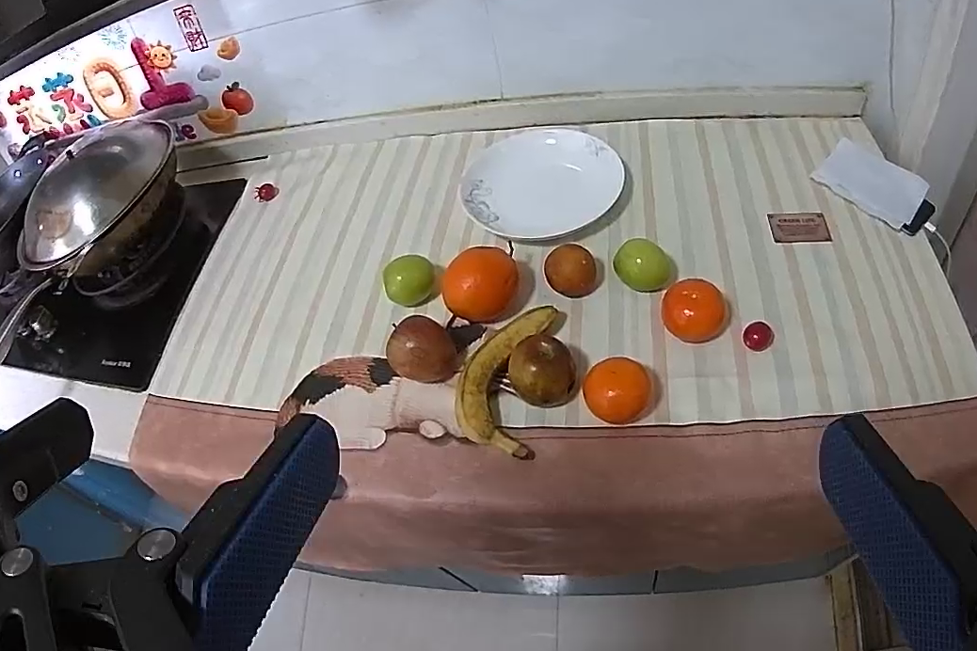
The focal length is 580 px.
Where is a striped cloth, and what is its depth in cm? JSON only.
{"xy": [862, 311], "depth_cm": 58.1}
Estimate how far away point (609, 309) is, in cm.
61.9
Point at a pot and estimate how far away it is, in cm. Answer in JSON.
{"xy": [104, 188], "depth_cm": 60.3}
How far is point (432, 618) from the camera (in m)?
1.060
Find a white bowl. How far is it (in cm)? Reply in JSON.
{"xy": [537, 184], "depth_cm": 76.1}
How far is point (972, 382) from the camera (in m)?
0.504
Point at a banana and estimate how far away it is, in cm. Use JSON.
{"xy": [475, 418], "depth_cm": 51.6}
